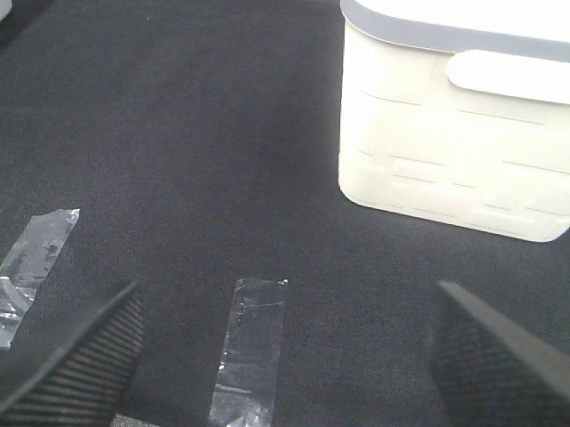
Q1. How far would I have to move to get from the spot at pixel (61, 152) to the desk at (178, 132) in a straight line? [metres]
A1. 0.123

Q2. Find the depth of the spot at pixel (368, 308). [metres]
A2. 0.363

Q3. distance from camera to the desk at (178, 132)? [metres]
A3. 0.497

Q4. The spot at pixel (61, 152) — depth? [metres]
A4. 0.477

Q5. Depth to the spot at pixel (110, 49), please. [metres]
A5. 0.599

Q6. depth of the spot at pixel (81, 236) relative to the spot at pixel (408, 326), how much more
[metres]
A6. 0.055

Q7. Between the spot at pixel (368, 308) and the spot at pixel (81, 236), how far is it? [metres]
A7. 0.263

